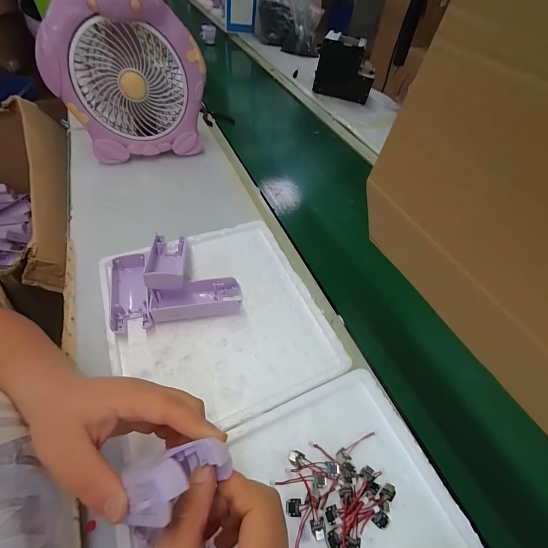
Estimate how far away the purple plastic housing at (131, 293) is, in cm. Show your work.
Opposite edges: (117, 256), (125, 333)
True size ≈ 9.9 cm
Size in pixels = √((125 - 117)² + (333 - 256)²) = 77 px
Focal length ≈ 280 px
Distance from the camera = focal length × true size / size in pixels = 280 × 9.9 / 77 = 36.0 cm
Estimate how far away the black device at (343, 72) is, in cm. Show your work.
Opposite edges: (353, 37), (338, 98)
True size ≈ 19.4 cm
Size in pixels = √((353 - 338)² + (98 - 37)²) = 63 px
Distance from the camera = focal length × true size / size in pixels = 280 × 19.4 / 63 = 86.2 cm
